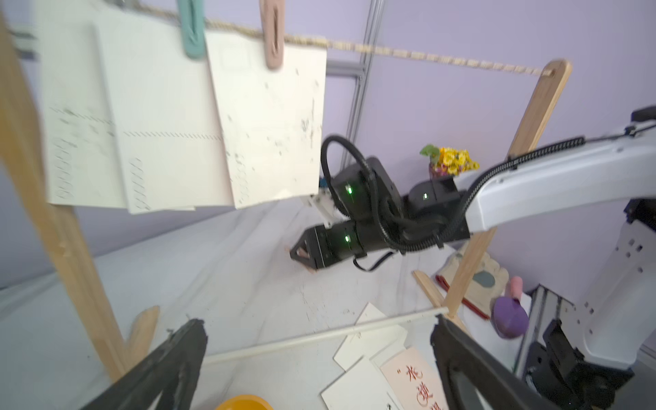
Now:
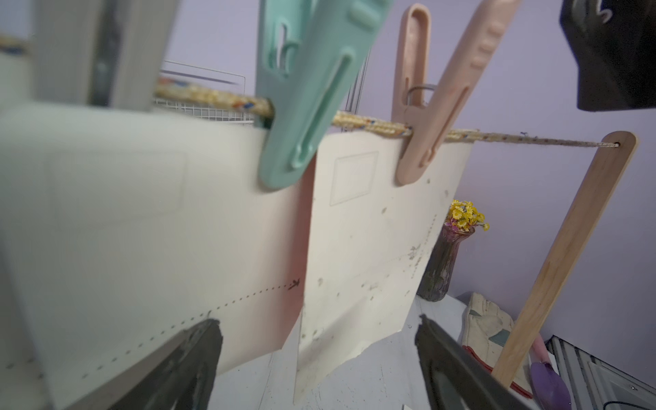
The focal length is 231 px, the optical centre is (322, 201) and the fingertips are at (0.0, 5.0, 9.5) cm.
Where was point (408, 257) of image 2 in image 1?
[301, 128]
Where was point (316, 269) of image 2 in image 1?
[224, 108]
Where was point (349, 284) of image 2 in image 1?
[255, 132]
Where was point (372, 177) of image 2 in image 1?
[249, 59]
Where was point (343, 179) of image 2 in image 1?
[228, 56]
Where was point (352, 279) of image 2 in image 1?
[257, 129]
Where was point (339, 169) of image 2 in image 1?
[224, 50]
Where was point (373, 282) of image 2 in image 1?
[276, 139]
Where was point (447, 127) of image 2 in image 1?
[279, 30]
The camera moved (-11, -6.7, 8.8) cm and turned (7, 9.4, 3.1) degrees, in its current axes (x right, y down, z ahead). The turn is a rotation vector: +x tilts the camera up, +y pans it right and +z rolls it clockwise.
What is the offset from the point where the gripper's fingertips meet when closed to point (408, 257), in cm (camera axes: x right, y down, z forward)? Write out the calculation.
Same point in image 1: (301, 128)
Lens distortion: small
With the camera's turn undone = (301, 128) rotated by (-7, -9.4, -3.1) degrees = (260, 159)
Disparity in x = 260 - 408 = -148 px
Pixels from centre = 260 - 322 = -62 px
Depth = (focal length * move right - pixels from centre * move ahead) / disparity = (231 * (-11) - (-62) * 8.8) / (-148) = (-2541 - (-545.6)) / (-148) = -1995.4 / (-148) = 13.5 cm
Right of the camera ~ 5.0 cm
Down from the camera ~ 3.0 cm
From the fingertips = (right, down, depth) - fingertips = (5.0, 3.0, 13.5) - (0.0, 5.0, 9.5) = (5.0, -2.0, 4.0) cm
Between the fingers? no
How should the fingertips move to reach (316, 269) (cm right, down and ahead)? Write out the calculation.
Same point in image 1: (224, 108)
Lens distortion: small
With the camera's turn undone = (224, 108) rotated by (-7, -9.4, -3.1) degrees = (176, 139)
Disparity in x = 176 - 316 = -140 px
Pixels from centre = 176 - 322 = -146 px
Depth = (focal length * move right - pixels from centre * move ahead) / disparity = (231 * (-11) - (-146) * 8.8) / (-140) = (-2541 - (-1284.8)) / (-140) = -1256.2 / (-140) = 9.0 cm
Right of the camera ~ -0.3 cm
Down from the camera ~ 2.5 cm
From the fingertips = (right, down, depth) - fingertips = (-0.3, 2.5, 9.0) - (0.0, 5.0, 9.5) = (-0.3, -2.5, -0.5) cm
Between the fingers? no
